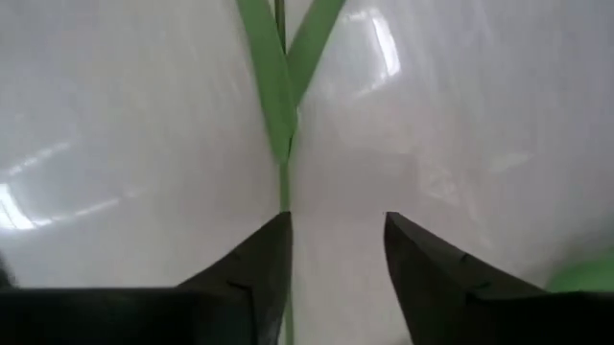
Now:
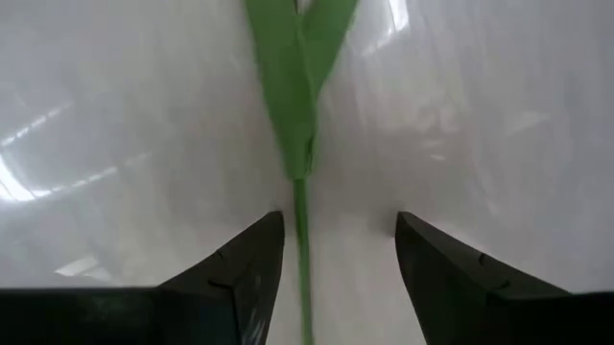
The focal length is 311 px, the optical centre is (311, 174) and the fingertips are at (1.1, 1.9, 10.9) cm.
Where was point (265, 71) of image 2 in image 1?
[259, 100]
